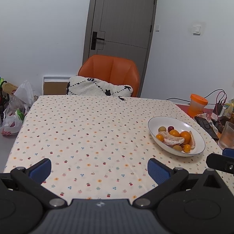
distance the flower-dotted cloth near [93, 131] and the orange-lidded cup near [197, 106]
Around 0.531 m.
The white bowl near [198, 140] to the spot at pixel [13, 18], how far?
Around 2.044 m.
How far apart, point to point, are the white cushion near [98, 88] and the orange chair near [111, 72]?
Around 0.211 m.
How far back from the lens is the orange-lidded cup near [197, 106]?
Around 0.653 m.
What's the distance from my viewpoint to the spot at pixel [140, 173]?
Around 0.314 m.
What's the depth of the white bowl near [198, 140] in this frame?
Around 0.437 m.
